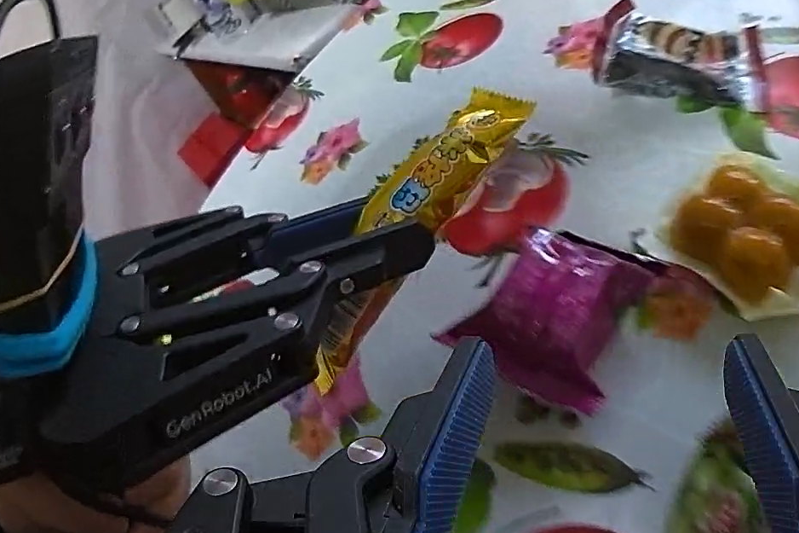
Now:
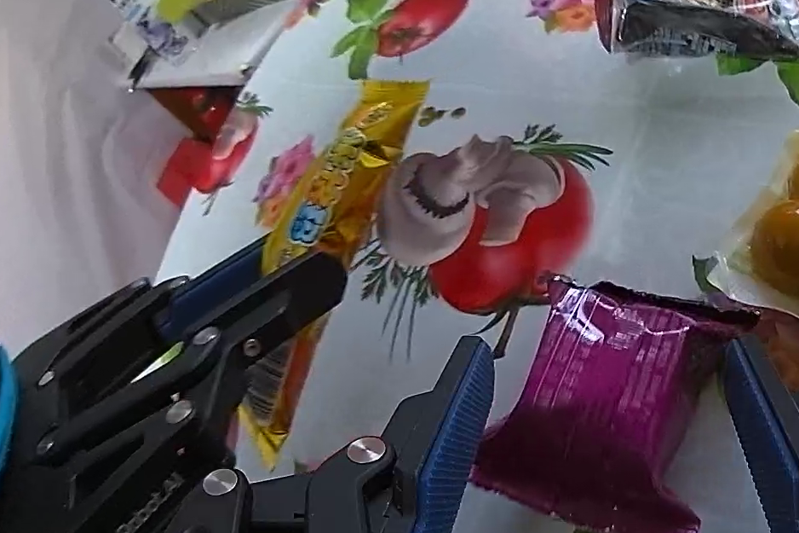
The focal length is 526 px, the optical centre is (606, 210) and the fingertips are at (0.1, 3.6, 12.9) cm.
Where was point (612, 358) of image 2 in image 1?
[561, 270]
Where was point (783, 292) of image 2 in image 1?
[688, 255]
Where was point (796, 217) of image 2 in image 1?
[705, 206]
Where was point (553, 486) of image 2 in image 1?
[507, 354]
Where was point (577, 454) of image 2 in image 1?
[527, 330]
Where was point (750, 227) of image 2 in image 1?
[673, 213]
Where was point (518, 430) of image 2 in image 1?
[486, 317]
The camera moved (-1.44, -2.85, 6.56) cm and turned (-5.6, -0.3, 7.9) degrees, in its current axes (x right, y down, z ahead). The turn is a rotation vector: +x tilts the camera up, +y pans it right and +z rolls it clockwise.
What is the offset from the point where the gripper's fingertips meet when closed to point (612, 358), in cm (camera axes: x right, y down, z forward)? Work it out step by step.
In image 1: (561, 270)
Lens distortion: small
Without the rotation = (561, 270) rotated by (5.6, 0.3, -7.9) degrees = (569, 224)
Disparity in y = 224 - 358 = -134 px
Pixels from centre = 224 - 210 = 14 px
Depth = (focal length × move down - pixels from centre × move ahead) / disparity = (526 × (-2.85) - 14 × 6.56) / (-134) = (-1499.1 - 91.84) / (-134) = -1590.94 / (-134) = 11.9 cm
Right of the camera = (x - centre x) × depth / focal length = (612 - 606) × 11.9 / 526 = 0.1 cm
Down from the camera = (y - centre y) × depth / focal length = (358 - 210) × 11.9 / 526 = 3.3 cm
Offset = (right, down, depth) - fingertips = (0.1, 3.3, 11.9) - (0.1, 3.6, 12.9) = (0.0, -0.3, -1.0) cm
Would closing now pinch that exact spot? yes
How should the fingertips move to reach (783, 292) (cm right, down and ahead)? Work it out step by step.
In image 1: (688, 255)
Lens distortion: small
Without the rotation = (688, 255) rotated by (5.6, 0.3, -7.9) degrees = (692, 192)
Disparity in y = 192 - 292 = -100 px
Pixels from centre = 192 - 210 = -18 px
Depth = (focal length × move down - pixels from centre × move ahead) / disparity = (526 × (-2.85) - (-18) × 6.56) / (-100) = (-1499.1 - (-118.08)) / (-100) = -1381.02 / (-100) = 13.8 cm
Right of the camera ≈ 4.9 cm
Down from the camera ≈ 2.3 cm
Offset = (right, down, depth) - fingertips = (4.9, 2.3, 13.8) - (0.1, 3.6, 12.9) = (4.8, -1.3, 0.9) cm
Would closing now pinch that exact spot? maybe
